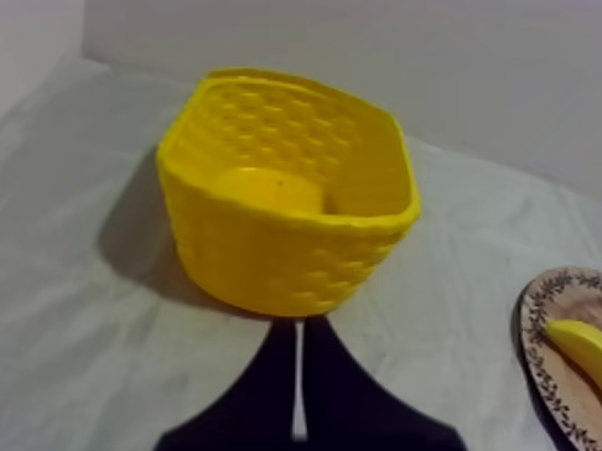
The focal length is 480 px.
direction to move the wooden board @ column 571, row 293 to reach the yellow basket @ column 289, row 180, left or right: left
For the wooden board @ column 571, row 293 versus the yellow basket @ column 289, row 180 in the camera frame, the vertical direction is down.
